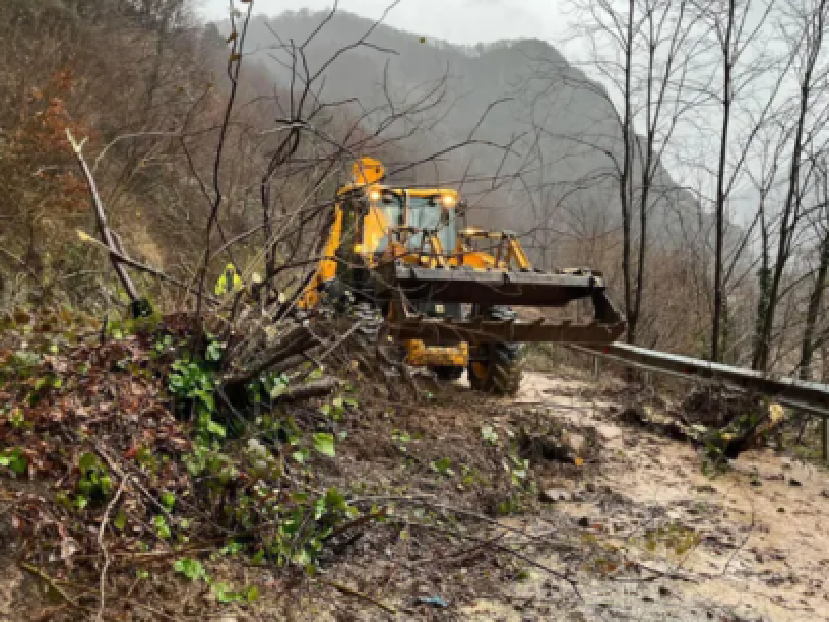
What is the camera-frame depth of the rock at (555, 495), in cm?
468.0
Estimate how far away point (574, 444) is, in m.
5.660
